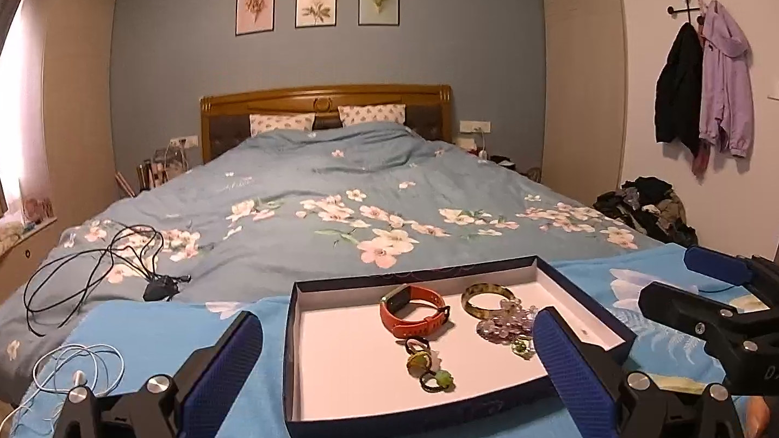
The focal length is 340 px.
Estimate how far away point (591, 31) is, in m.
1.767
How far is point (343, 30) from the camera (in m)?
2.084
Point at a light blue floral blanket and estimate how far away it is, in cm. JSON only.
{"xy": [285, 208], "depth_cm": 78.2}
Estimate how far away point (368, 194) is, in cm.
101.8
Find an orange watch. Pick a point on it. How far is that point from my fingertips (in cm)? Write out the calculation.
Where the fingertips would meet: at (396, 304), depth ≈ 13.1 cm
Orange watch: at (400, 296), depth ≈ 34.3 cm
Forward = object depth - fingertip depth = 34.3 - 13.1 = 21.2 cm
Right of the fingertips ≈ 0.4 cm
Down from the fingertips ≈ 4.8 cm
Straight-line distance = √(forward² + right² + down²) = √(21.2² + 0.4² + 4.8²) = 21.7 cm
